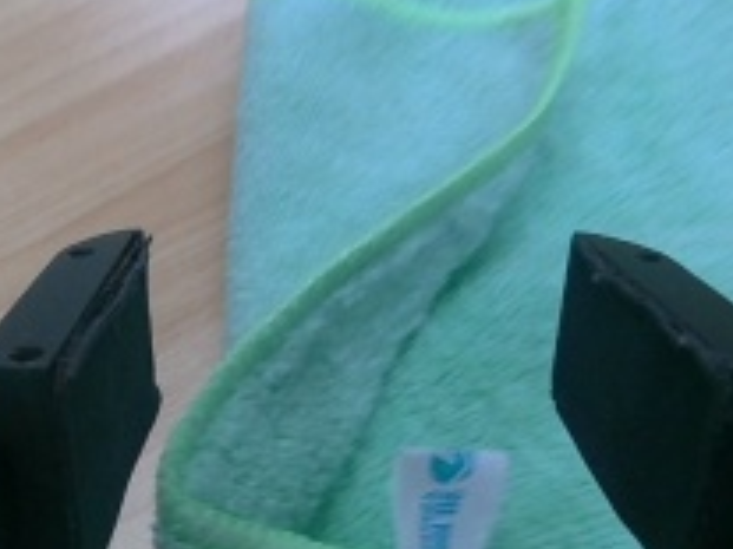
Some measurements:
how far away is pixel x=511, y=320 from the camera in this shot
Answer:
~17.7cm
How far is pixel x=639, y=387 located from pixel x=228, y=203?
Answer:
~12.6cm
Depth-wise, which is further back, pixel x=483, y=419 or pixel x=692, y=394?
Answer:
pixel x=483, y=419
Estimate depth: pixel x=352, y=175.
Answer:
~19.1cm
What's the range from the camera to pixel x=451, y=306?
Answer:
~17.9cm
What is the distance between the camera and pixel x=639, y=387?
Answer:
~9.0cm
